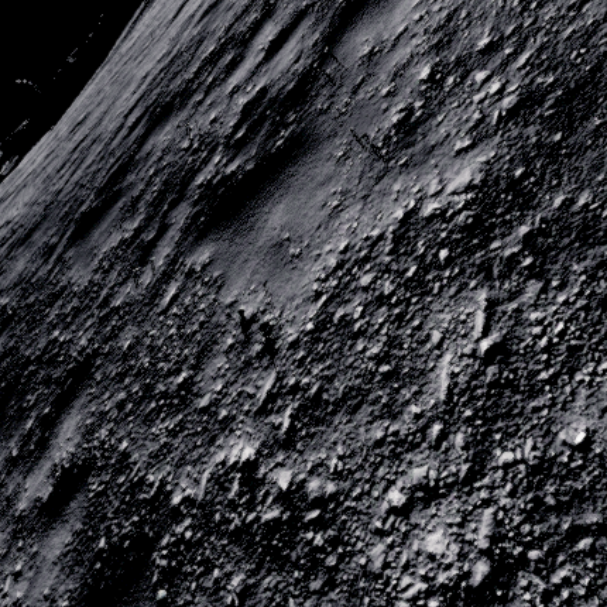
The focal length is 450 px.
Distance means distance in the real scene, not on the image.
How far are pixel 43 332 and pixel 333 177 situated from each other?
15.6ft

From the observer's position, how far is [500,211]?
5.11ft

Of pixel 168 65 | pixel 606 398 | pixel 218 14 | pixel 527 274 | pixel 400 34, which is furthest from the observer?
pixel 168 65

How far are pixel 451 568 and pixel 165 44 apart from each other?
10598 mm

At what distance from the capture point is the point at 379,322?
71.8 inches

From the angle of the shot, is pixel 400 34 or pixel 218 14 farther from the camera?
pixel 218 14

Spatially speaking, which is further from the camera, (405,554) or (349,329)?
(349,329)

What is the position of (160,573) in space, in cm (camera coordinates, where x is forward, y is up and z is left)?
(235, -123, 64)

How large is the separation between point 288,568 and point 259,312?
47.5 inches

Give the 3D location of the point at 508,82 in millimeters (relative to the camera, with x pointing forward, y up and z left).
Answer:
(1752, 948, -881)

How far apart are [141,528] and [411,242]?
2.04m

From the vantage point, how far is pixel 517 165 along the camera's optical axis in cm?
157

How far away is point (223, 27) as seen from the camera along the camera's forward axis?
618cm

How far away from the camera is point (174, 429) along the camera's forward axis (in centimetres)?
273

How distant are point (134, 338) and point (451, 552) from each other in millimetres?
2969

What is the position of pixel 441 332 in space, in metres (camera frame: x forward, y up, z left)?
(1.58, -0.10, -0.49)

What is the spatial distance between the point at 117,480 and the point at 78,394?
4.60 feet

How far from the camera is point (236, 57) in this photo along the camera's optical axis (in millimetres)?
5056

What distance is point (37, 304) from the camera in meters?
6.73

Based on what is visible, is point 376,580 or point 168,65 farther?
point 168,65

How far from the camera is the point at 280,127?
3.34m

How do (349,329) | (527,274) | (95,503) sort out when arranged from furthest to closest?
(95,503) → (349,329) → (527,274)

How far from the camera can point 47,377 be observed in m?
5.03
